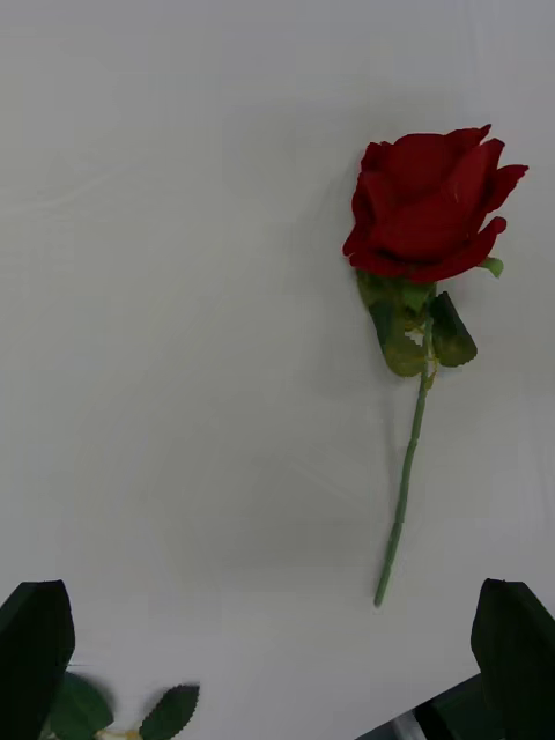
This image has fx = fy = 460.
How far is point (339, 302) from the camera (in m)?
0.277
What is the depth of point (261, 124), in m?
0.248
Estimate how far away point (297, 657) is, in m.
0.322
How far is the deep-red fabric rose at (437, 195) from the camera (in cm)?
21.0
